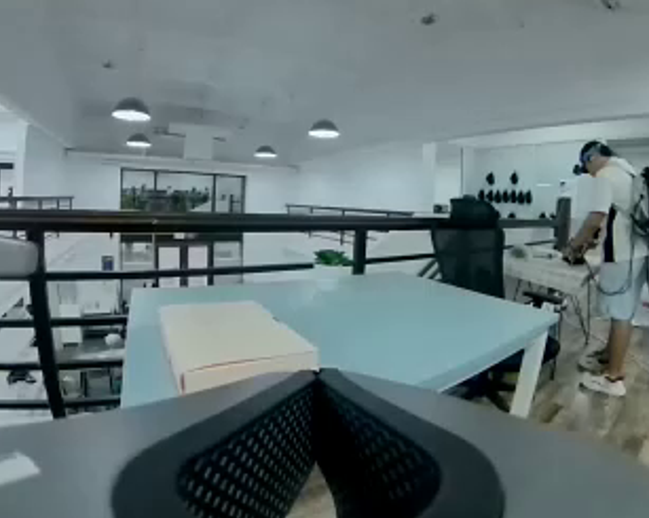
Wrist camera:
Please determine how far apart pixel (582, 43) and pixel (495, 275) are.
A) 325 cm
B) 660 cm

A

From the camera, how far is the folder at pixel (229, 343)?
A) 30 cm
B) 57 cm

B

Now determine: pixel (396, 28) or pixel (444, 280), which is farther from the camera?
A) pixel (396, 28)
B) pixel (444, 280)

A

am i right that pixel (489, 20) is further from camera than pixel (96, 7)
A) Yes
B) No

A

how far away is pixel (495, 275) from the camera in this shot
A) 178 cm
B) 369 cm
C) 1587 cm
D) 765 cm

A

Camera distance of pixel (582, 43)?
A) 254 cm
B) 431 cm
C) 150 cm
D) 730 cm

A

